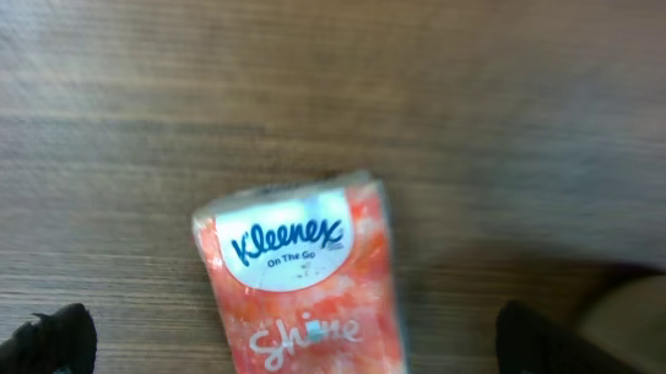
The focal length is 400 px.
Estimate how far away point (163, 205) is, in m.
0.135
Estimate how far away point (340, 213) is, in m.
0.113
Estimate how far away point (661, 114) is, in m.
0.142
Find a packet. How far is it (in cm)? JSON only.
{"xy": [294, 240], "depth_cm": 11.1}
